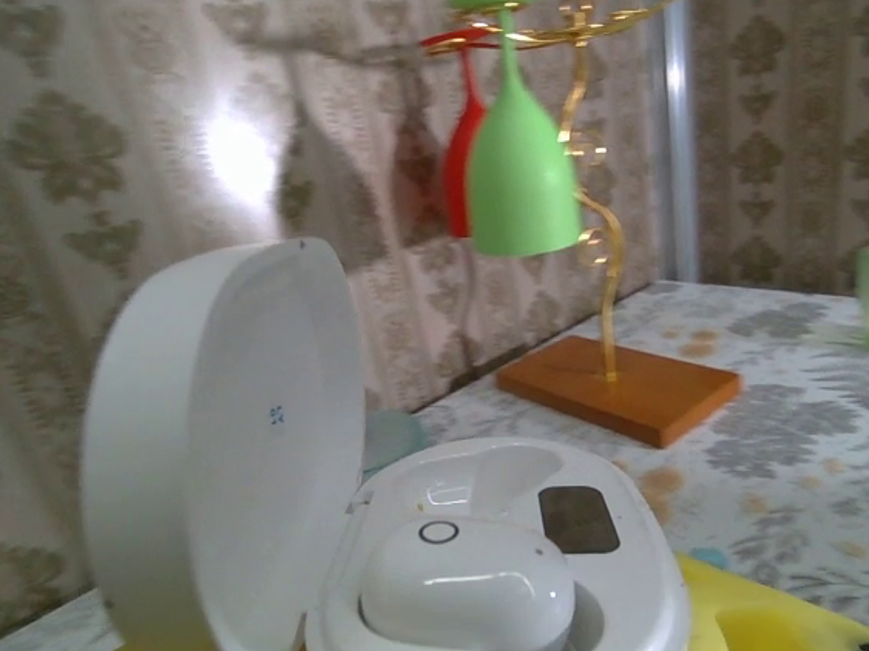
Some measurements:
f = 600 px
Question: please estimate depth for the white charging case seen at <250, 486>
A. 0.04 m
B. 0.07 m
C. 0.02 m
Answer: B. 0.07 m

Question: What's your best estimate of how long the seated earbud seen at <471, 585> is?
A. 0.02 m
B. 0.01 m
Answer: A. 0.02 m

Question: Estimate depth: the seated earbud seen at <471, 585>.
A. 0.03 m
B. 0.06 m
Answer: B. 0.06 m

